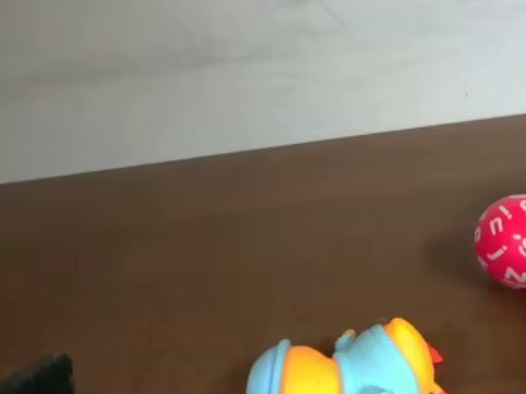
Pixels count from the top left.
Prompt: Which sideways error, left or right from the camera's view, does the gripper have when the red numbered ball is the reference?
Response: left

Prompt: Always grabbing the leftmost remaining item in view, which of the duck toy or the red numbered ball gets picked second?
Response: the red numbered ball

Prompt: Would the duck toy get closer to the centre if the camera's view shifted left?
Response: no

